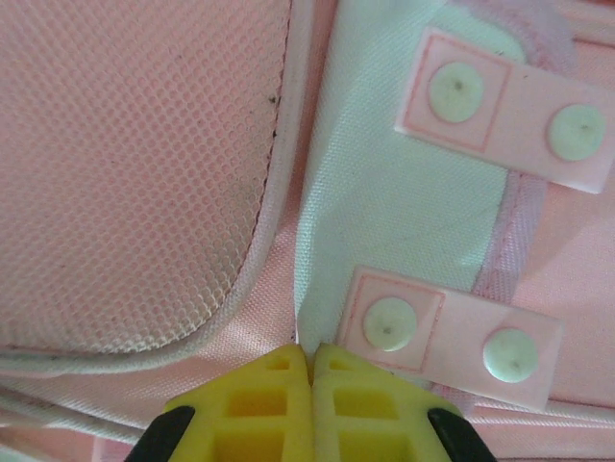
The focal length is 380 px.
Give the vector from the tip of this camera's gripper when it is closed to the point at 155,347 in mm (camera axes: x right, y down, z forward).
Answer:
(-40, -4, 2)

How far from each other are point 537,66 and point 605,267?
0.193ft

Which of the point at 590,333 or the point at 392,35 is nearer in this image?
the point at 392,35

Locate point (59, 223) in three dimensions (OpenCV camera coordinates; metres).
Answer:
(-0.059, -0.002, 0.089)

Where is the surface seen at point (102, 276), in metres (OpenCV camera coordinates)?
(-0.050, 0.011, 0.092)

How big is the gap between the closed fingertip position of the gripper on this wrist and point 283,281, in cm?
2.2

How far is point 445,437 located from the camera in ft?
0.184

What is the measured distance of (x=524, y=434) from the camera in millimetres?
116

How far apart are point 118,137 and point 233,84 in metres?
0.030

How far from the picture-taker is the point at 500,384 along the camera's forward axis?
9.6 centimetres

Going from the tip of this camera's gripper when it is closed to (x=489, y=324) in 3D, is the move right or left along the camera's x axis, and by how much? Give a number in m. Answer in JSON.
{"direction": "right", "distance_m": 0.045}

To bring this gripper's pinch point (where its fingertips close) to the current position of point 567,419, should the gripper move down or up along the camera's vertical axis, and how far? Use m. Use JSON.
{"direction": "down", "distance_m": 0.022}

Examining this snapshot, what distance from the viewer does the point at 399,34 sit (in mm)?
84

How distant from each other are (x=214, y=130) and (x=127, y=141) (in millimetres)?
21

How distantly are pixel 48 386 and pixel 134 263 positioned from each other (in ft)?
0.140

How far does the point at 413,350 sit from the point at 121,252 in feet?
0.250

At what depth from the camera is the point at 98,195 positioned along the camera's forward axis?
9.0 cm

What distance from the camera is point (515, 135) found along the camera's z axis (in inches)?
3.52

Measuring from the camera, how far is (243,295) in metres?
0.097

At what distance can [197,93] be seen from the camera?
90 millimetres

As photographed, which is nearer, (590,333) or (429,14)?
(429,14)

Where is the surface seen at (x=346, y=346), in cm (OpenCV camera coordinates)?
(1.0, 2.8, 9.3)

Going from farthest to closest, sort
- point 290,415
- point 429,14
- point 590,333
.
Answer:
point 590,333
point 429,14
point 290,415

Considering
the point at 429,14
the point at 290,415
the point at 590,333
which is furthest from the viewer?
the point at 590,333

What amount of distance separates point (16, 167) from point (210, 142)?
45mm

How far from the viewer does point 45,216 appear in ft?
0.292
